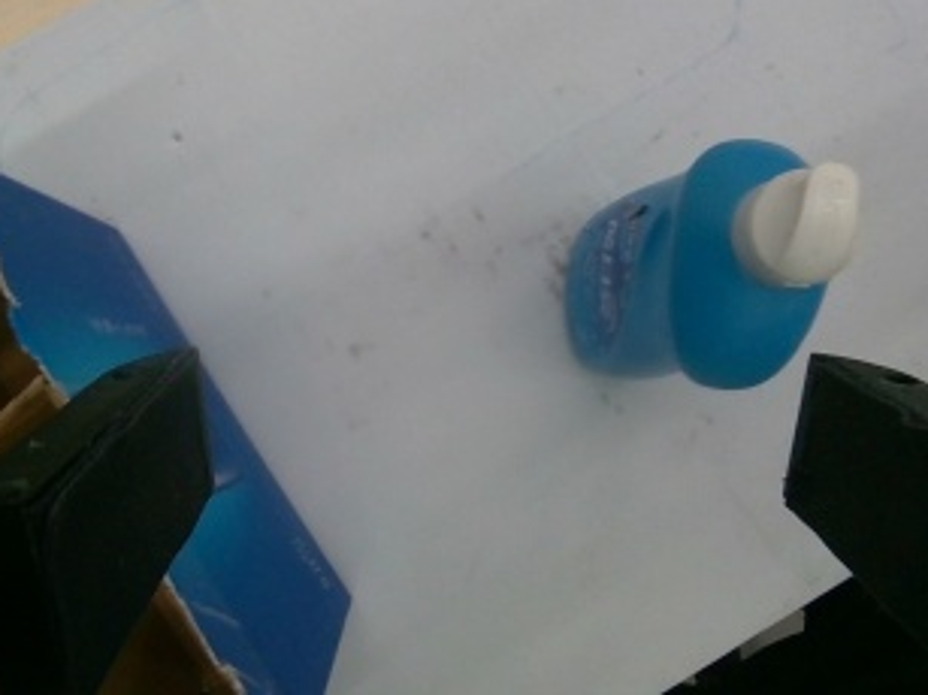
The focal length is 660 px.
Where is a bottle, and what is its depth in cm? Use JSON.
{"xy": [708, 258], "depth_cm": 20.4}
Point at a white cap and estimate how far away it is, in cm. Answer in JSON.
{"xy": [796, 216], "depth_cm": 17.7}
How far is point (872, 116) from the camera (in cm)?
37.8
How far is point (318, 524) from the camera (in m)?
0.364
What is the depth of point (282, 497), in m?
0.355
